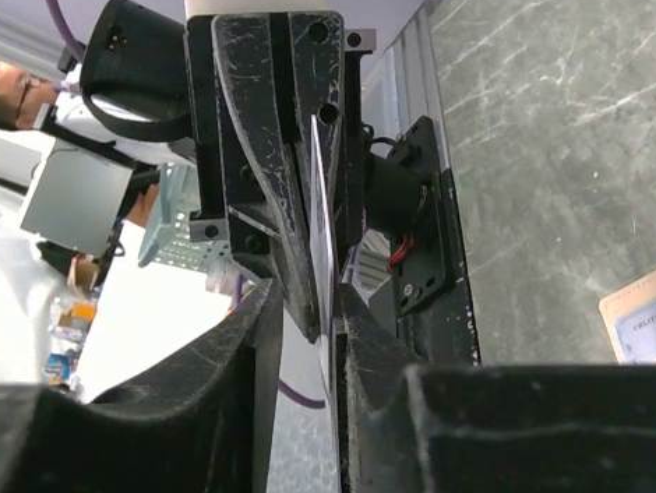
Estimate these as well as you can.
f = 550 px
> Please report the distance between the lens and pixel (263, 274).
8.6in.
> I'd like to know the distance between pixel (394, 118) and pixel (263, 274).
17.2in.
> From the camera, how far is pixel (70, 228)?
39.7in.
> For this image, is the camera closer to pixel (268, 363) or not, when compared with pixel (630, 99)?
Yes.
> Figure out whether pixel (394, 118) or pixel (332, 41) is nearer the camera.
Pixel (332, 41).
> What depth does the camera see pixel (630, 224) at?
11.7in.
